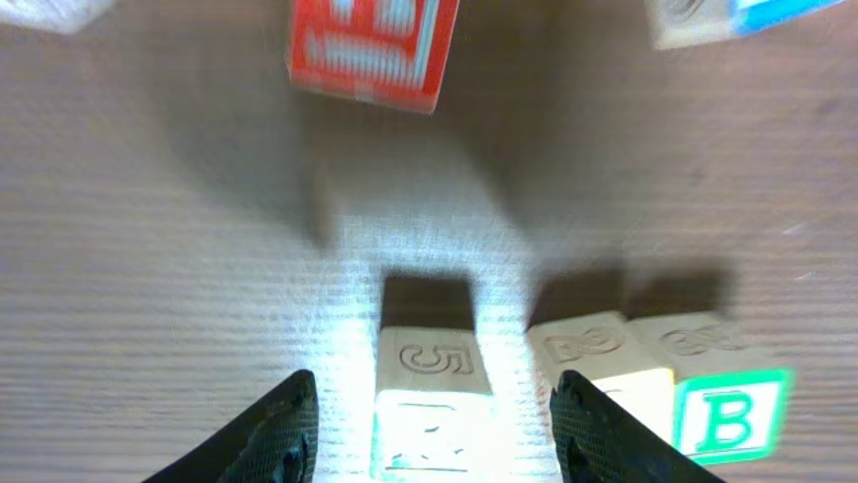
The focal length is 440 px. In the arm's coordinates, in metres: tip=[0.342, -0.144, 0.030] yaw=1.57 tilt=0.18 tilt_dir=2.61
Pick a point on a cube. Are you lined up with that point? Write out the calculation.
Cube: at (733, 383)
Going straight down, the gripper lands at: (425, 375)
Gap right in the picture ≈ 0.079 m
Gap up in the picture ≈ -0.006 m
Picture right, in the arm's axes = (cos(yaw), sin(yaw)) = (cos(1.57), sin(1.57)) = (0.001, 1.000)
Picture up, in the arm's axes = (-sin(yaw), cos(yaw)) = (-1.000, 0.001)
Move = gap right * picture right + gap up * picture up = 0.079 * (0.001, 1.000) + (-0.006) * (-1.000, 0.001) = (0.006, 0.079) m
New position = tip + move = (0.342, -0.144) + (0.006, 0.079) = (0.348, -0.065) m
Distance to move = sqrt(0.006^2 + 0.079^2) = 0.079 m
Lined up (within 0.02 m)? 0.079 >= 0.02, so no
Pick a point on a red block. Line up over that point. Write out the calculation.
Red block: at (370, 44)
Going straight down, the gripper lands at: (425, 375)
Gap right in the picture ≈ -0.011 m
Gap up in the picture ≈ 0.072 m
Picture right, in the arm's axes = (cos(yaw), sin(yaw)) = (cos(1.57), sin(1.57)) = (0.001, 1.000)
Picture up, in the arm's axes = (-sin(yaw), cos(yaw)) = (-1.000, 0.001)
Move = gap right * picture right + gap up * picture up = -0.011 * (0.001, 1.000) + 0.072 * (-1.000, 0.001) = (-0.072, -0.011) m
New position = tip + move = (0.342, -0.144) + (-0.072, -0.011) = (0.270, -0.155) m
Distance to move = sqrt((-0.072)^2 + (-0.011)^2) = 0.073 m
Lined up before moving (within 0.02 m)? 0.073 >= 0.02, so no
